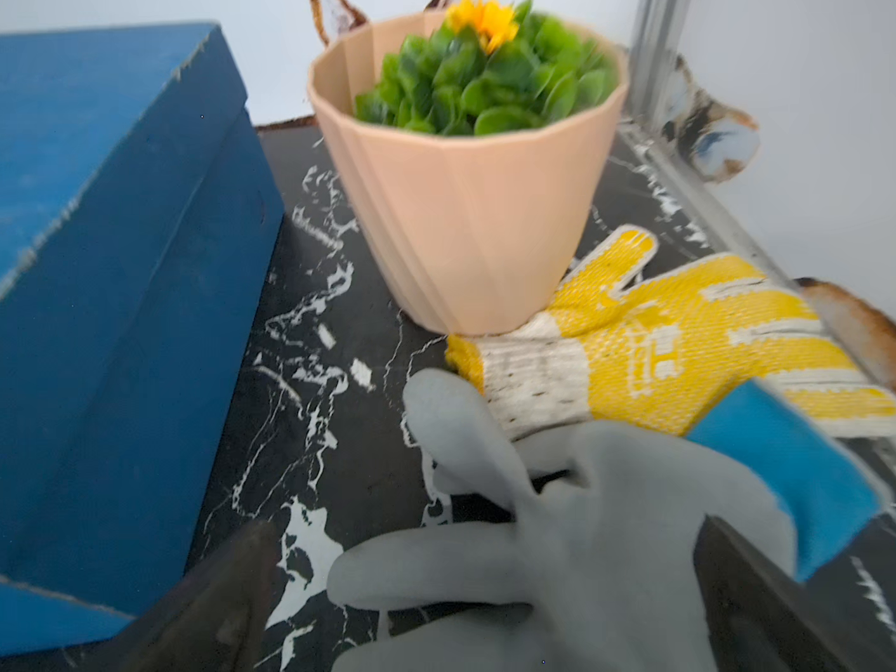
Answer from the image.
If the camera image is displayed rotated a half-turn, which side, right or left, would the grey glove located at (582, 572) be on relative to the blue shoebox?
Left

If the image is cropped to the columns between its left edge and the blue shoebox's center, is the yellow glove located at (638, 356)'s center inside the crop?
No

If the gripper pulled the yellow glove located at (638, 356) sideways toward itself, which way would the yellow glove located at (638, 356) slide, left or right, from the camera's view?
Left

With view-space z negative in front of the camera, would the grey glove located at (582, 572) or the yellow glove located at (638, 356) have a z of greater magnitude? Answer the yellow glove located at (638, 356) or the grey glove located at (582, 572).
The yellow glove

